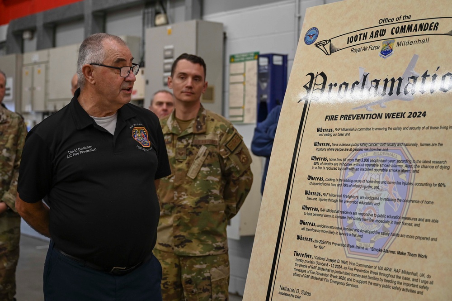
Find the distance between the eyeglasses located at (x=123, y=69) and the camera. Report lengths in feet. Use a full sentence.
The distance from the camera to the eyeglasses located at (x=123, y=69) is 8.6 feet.
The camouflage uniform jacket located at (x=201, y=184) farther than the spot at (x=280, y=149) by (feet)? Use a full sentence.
Subtracting the depth of the spot at (x=280, y=149) from that of the camouflage uniform jacket located at (x=201, y=184) gives 2.9 feet.
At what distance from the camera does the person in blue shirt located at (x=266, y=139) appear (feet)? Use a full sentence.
The depth of the person in blue shirt located at (x=266, y=139) is 13.7 feet.
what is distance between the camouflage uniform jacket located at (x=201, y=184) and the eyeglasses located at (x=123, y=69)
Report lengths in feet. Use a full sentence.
The camouflage uniform jacket located at (x=201, y=184) and the eyeglasses located at (x=123, y=69) are 2.7 feet apart.
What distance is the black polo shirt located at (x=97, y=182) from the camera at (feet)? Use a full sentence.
The photo places the black polo shirt located at (x=97, y=182) at a depth of 8.4 feet.
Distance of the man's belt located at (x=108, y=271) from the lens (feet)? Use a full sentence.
The estimated depth of the man's belt located at (x=108, y=271) from the camera is 8.5 feet.
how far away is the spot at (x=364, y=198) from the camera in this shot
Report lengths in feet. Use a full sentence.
The spot at (x=364, y=198) has a depth from the camera of 7.4 feet.
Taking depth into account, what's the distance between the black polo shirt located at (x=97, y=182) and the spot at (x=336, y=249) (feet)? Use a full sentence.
The 3D distance between the black polo shirt located at (x=97, y=182) and the spot at (x=336, y=249) comes to 2.7 feet.
